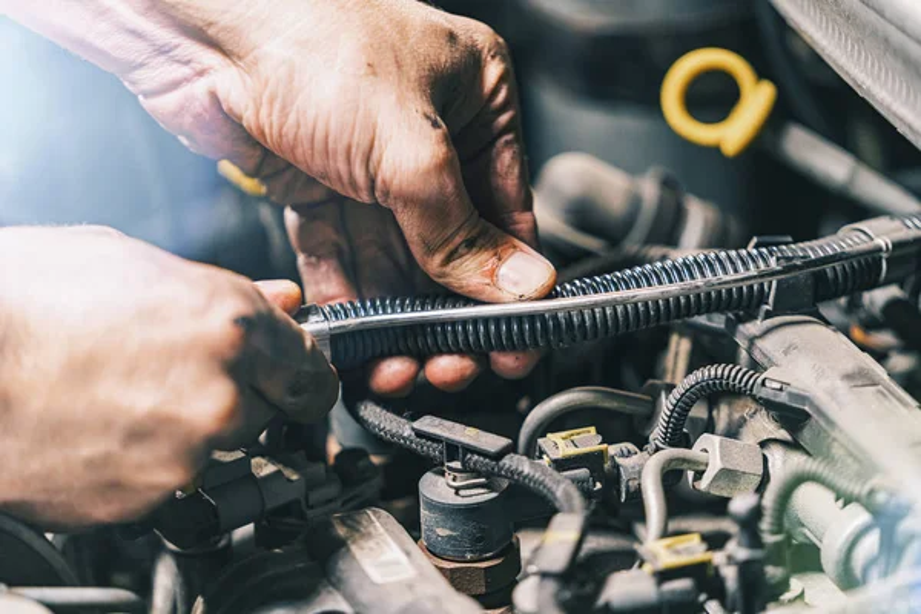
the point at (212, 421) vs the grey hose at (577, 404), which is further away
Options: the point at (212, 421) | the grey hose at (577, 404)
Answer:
the grey hose at (577, 404)
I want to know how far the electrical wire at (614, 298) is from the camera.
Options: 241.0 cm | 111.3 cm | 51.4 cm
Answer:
51.4 cm
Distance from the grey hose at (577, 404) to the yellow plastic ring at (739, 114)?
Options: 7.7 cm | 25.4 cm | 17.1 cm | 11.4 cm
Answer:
25.4 cm
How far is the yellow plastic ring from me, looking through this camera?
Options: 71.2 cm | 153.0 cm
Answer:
71.2 cm
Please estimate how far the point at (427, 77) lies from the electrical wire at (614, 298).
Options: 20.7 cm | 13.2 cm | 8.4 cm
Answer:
13.2 cm
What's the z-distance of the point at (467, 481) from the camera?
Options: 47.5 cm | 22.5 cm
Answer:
47.5 cm
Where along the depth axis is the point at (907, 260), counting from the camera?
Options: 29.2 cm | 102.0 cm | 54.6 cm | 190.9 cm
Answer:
54.6 cm
